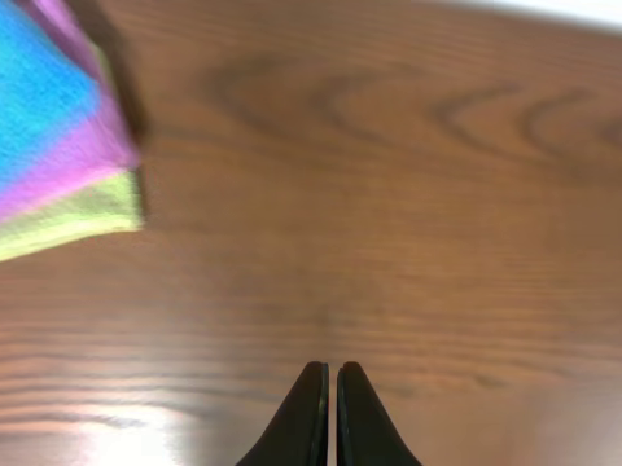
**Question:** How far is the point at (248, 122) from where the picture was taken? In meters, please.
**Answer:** 0.333 meters

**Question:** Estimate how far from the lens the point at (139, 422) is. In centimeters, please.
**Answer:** 31.2 centimeters

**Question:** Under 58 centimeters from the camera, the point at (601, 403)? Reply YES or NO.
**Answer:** YES

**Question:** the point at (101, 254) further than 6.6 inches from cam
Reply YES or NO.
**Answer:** YES

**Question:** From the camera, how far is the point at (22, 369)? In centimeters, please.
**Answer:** 29.7 centimeters

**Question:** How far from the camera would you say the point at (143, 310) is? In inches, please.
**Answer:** 12.4 inches

